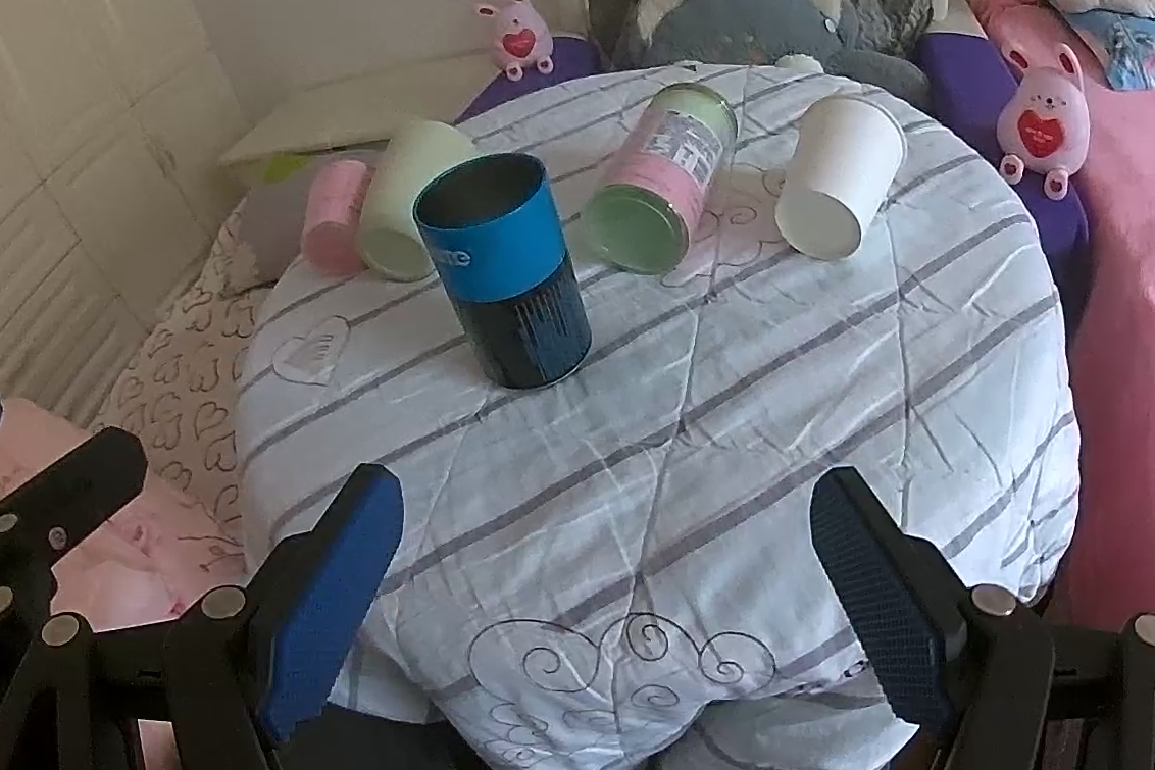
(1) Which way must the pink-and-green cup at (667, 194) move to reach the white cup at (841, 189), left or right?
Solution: Right.
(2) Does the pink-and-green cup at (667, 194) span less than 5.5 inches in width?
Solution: Yes.
